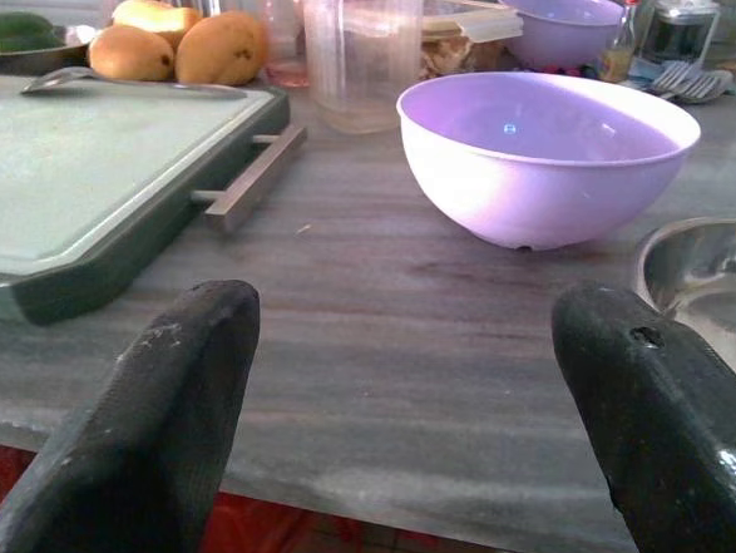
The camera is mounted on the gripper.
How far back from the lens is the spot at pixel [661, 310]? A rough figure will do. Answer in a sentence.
The estimated depth of the spot at pixel [661, 310] from the camera is 19 cm.
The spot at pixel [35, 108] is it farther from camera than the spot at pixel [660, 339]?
yes
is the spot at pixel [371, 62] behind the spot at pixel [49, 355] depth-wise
yes
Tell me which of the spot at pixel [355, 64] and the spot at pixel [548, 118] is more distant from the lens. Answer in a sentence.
As for the spot at pixel [355, 64] and the spot at pixel [548, 118], the farther away is the spot at pixel [355, 64].
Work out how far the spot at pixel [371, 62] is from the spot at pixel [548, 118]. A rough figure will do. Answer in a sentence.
Going straight from the spot at pixel [371, 62] to the spot at pixel [548, 118] covers 14 cm.
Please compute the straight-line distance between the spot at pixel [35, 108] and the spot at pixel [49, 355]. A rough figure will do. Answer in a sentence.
A straight line from the spot at pixel [35, 108] to the spot at pixel [49, 355] would be 28 cm long.
